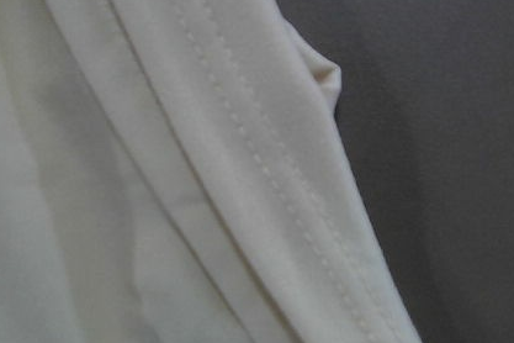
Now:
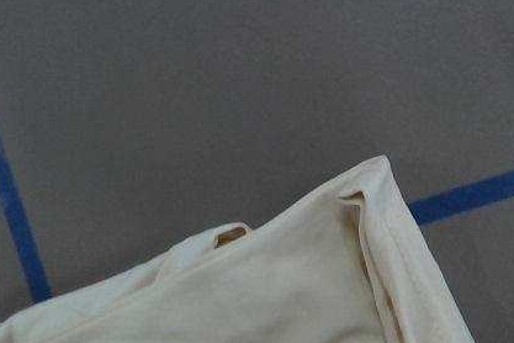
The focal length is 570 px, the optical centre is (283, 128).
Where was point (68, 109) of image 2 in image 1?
out of view
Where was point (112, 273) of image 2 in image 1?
out of view
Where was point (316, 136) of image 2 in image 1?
out of view
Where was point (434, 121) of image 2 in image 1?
out of view
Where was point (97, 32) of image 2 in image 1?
out of view
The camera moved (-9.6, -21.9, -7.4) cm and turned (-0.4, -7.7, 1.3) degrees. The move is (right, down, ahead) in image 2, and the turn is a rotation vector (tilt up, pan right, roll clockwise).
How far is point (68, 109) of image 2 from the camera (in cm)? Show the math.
In image 1: out of view, so can't triangulate
Depth: about 25.7 cm
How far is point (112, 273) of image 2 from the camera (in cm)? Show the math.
In image 1: out of view, so can't triangulate
Depth: about 25.2 cm
